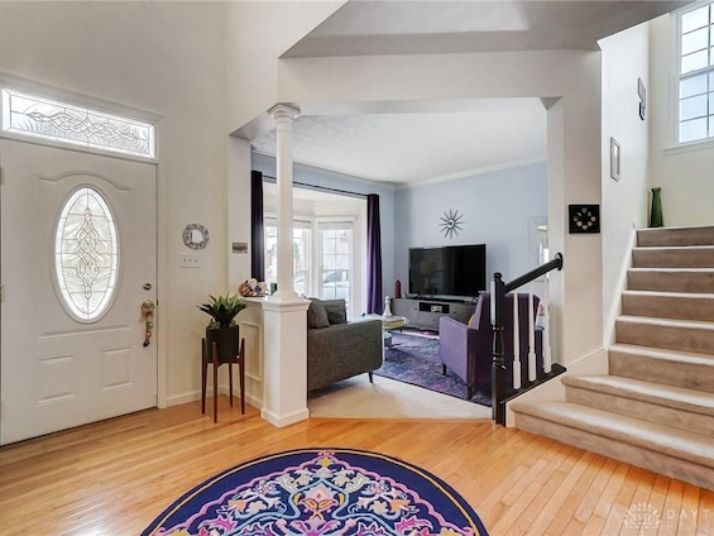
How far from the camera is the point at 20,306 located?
7.91 feet

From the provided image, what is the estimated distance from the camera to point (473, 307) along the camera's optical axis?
4007 millimetres

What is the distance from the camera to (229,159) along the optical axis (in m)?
3.35

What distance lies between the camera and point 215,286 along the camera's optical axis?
3378 millimetres

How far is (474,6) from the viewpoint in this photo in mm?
2134

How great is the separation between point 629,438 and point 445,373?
1.91 m

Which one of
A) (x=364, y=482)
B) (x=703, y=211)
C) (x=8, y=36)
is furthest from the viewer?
(x=703, y=211)

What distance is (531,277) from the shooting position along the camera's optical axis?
2.60 metres

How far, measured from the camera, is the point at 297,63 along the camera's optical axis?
106 inches

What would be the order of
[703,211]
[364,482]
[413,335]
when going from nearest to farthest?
1. [364,482]
2. [703,211]
3. [413,335]

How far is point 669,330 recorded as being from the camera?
2.57 meters

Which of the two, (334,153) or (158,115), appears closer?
(158,115)

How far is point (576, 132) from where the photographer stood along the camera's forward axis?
2.61 m

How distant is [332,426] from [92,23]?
357 cm

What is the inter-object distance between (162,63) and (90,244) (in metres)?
1.66

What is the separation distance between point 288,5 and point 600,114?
2.49 meters

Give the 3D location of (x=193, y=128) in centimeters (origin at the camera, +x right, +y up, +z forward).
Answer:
(-150, 128, 322)

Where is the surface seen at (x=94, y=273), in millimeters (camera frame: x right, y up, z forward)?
(-2037, -44, 2724)

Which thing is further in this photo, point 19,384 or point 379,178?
point 379,178

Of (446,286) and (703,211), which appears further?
(446,286)

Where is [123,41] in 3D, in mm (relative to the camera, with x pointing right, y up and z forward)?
(-1881, 1827, 2826)

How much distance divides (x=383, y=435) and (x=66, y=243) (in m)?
2.73

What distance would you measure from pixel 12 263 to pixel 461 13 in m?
3.38
